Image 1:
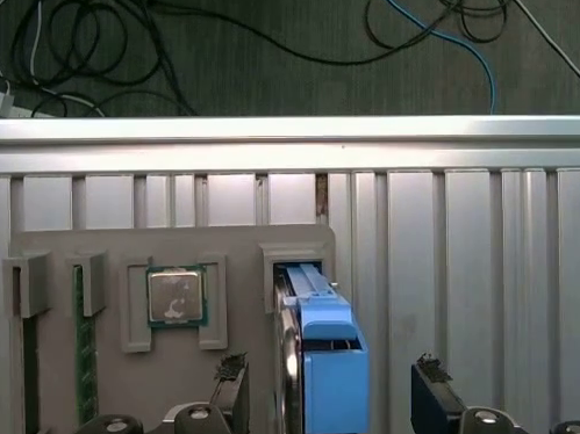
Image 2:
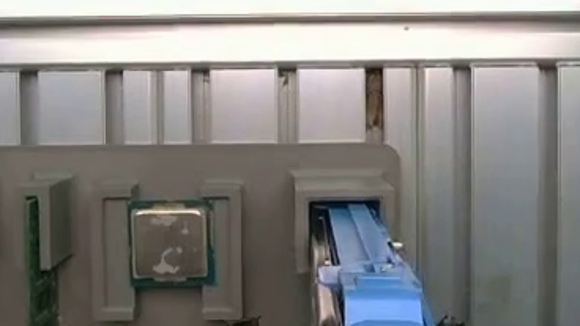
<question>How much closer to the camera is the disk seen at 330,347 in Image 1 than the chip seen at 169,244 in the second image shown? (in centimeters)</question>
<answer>12.0 centimetres</answer>
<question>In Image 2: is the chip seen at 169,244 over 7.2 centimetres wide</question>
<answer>No</answer>
